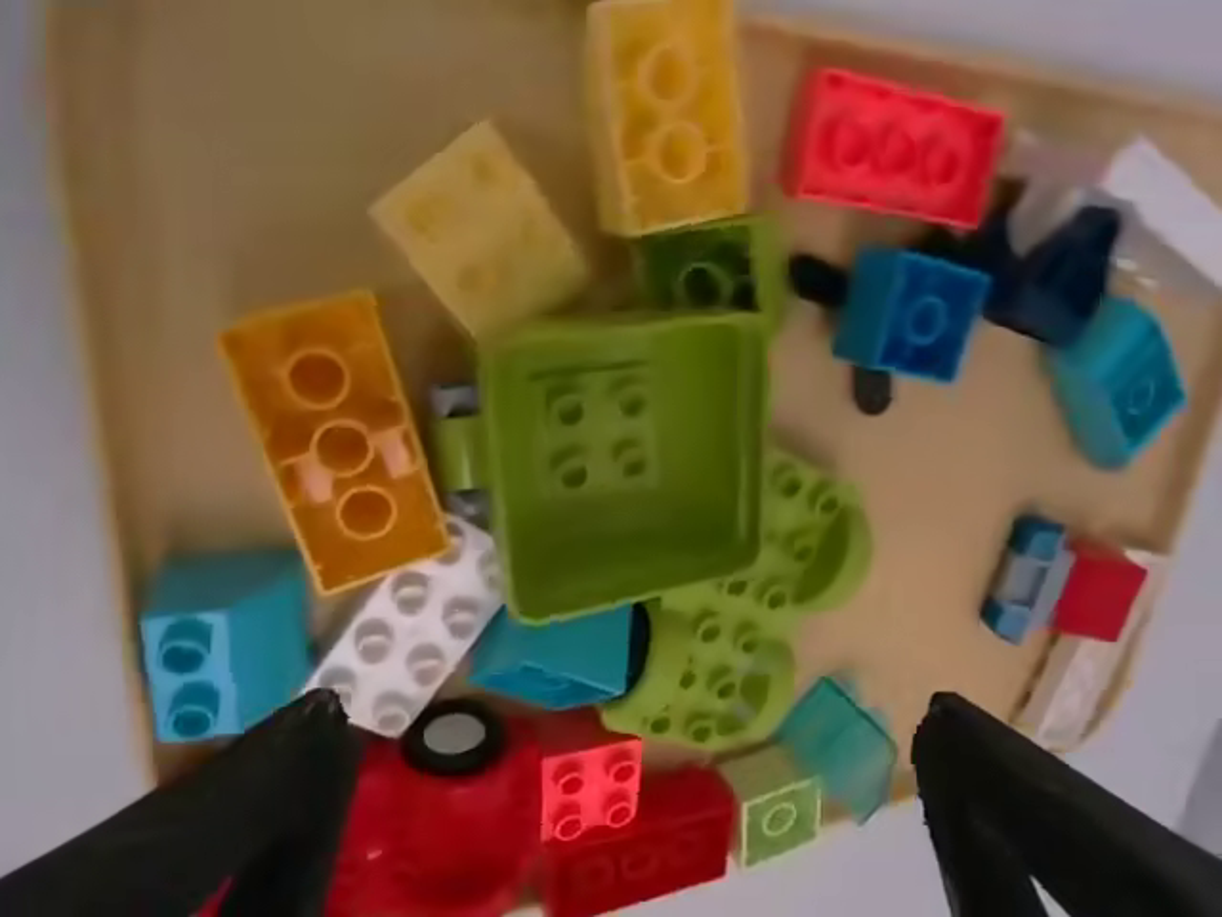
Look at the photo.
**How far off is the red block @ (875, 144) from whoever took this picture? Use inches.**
8.2 in

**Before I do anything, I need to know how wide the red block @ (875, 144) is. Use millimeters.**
34 mm

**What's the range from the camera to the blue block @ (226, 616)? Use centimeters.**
16.7 cm

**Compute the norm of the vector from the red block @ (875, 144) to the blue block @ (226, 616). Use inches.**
8.1 in

